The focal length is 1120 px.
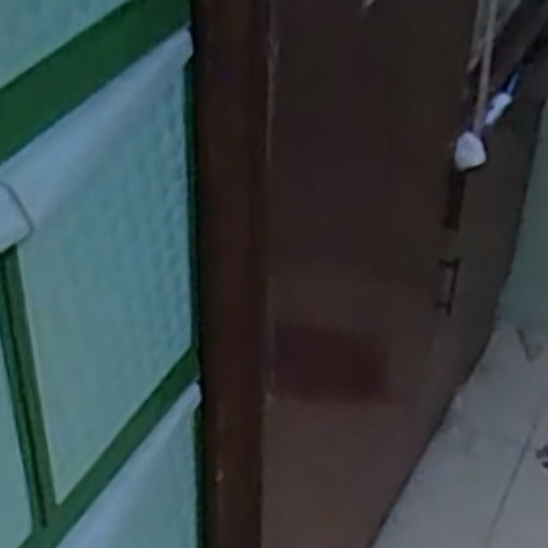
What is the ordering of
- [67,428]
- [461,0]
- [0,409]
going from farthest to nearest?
[461,0] > [67,428] > [0,409]

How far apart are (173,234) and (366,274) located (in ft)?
2.141

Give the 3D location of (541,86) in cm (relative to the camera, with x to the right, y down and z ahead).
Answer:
(41.5, -29.0, 176.2)

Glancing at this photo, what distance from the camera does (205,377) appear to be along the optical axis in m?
1.040

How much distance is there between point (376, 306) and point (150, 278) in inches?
30.15

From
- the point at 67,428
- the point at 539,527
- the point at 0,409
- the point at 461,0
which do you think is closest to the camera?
the point at 0,409

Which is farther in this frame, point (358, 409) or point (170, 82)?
point (358, 409)

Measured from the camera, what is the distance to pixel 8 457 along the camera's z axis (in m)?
0.783

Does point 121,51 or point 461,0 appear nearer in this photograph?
point 121,51

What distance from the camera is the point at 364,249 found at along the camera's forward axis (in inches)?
58.15

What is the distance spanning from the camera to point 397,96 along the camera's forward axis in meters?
1.267

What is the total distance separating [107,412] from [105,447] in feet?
0.096

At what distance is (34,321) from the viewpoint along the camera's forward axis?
75.1 cm

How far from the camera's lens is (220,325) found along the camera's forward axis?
40.88 inches

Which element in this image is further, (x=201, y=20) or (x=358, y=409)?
(x=358, y=409)

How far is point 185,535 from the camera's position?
108.4cm

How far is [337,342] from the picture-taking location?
1.638 meters

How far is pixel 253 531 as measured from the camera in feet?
3.965

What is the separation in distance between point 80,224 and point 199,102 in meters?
0.214

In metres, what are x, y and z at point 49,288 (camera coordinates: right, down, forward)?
(-0.150, 0.010, 0.754)

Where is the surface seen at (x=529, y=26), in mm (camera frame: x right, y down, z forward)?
(370, -357, 1650)

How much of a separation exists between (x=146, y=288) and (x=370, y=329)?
31.39 inches

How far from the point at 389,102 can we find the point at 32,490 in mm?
632
